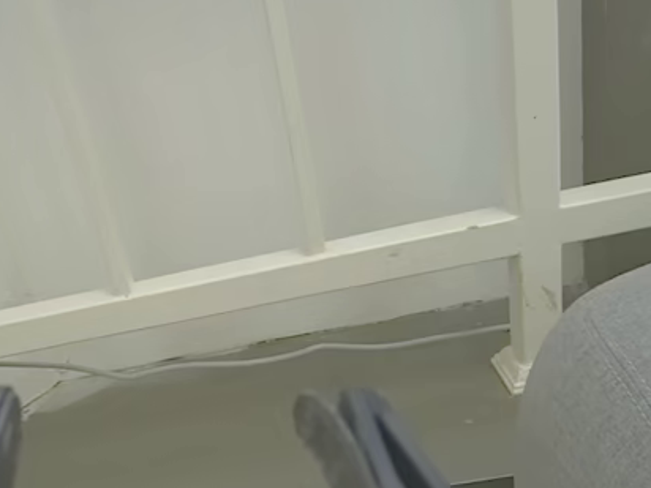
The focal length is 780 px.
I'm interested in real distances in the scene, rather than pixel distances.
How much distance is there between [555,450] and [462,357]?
450 mm

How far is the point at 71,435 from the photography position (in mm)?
866

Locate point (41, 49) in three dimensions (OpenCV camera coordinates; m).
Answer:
(-0.246, -0.172, 0.668)

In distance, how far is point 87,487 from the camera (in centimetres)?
76.7

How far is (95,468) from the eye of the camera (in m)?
0.80

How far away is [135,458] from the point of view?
0.81 meters

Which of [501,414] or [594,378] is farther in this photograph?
[501,414]

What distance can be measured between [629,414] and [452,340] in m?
0.54

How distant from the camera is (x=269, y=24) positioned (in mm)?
689

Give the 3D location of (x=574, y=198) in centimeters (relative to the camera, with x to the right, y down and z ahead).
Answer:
(22.2, -3.8, 78.7)

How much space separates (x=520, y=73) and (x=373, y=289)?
36.1 centimetres

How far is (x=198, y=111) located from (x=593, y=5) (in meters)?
0.45

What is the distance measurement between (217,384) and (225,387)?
0.01 metres

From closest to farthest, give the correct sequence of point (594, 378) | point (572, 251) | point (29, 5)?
1. point (594, 378)
2. point (29, 5)
3. point (572, 251)

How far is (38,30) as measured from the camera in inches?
26.07

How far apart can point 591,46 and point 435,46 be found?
0.17m

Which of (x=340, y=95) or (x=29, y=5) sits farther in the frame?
(x=340, y=95)

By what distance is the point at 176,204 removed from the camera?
100.1cm

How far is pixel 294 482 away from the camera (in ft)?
2.42

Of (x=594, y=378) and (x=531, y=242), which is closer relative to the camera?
(x=594, y=378)

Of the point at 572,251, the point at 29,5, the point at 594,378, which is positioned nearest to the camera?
the point at 594,378

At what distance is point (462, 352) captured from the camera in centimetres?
90.8

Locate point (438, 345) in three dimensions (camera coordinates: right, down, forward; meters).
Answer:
(0.127, 0.119, 0.933)
